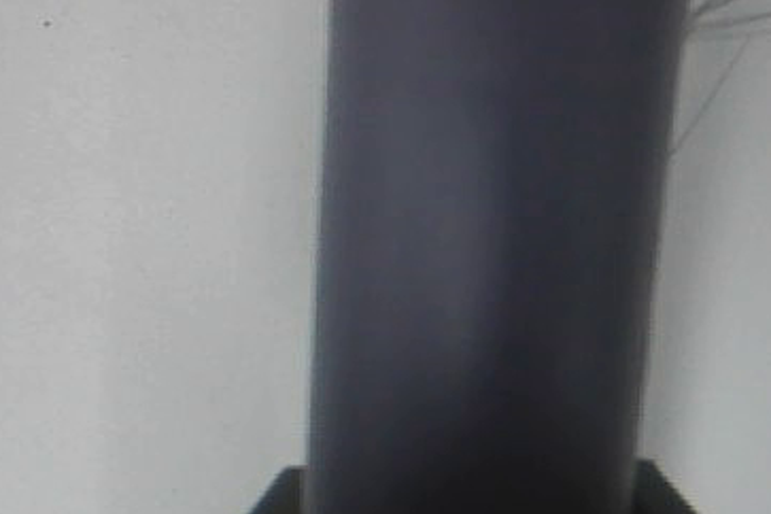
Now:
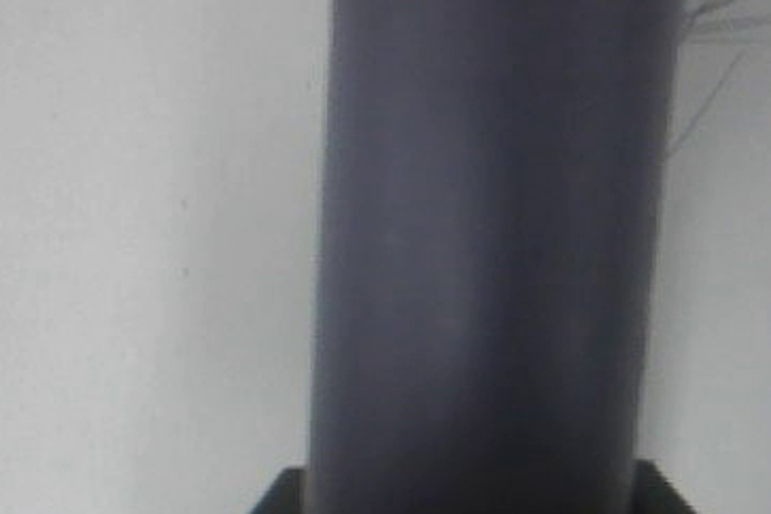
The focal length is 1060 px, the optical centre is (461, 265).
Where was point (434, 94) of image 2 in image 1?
moved
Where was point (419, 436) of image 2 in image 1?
moved
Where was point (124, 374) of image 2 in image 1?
out of view
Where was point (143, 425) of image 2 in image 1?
[230, 39]
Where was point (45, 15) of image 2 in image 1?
out of view
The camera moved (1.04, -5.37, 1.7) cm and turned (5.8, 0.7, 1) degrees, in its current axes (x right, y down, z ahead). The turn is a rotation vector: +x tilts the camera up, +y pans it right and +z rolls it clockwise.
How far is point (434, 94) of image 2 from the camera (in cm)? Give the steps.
Same point in image 1: it moved, so can't triangulate
Depth ≈ 9.0 cm
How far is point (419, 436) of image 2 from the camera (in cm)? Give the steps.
Same point in image 1: it moved, so can't triangulate
Depth ≈ 9.1 cm
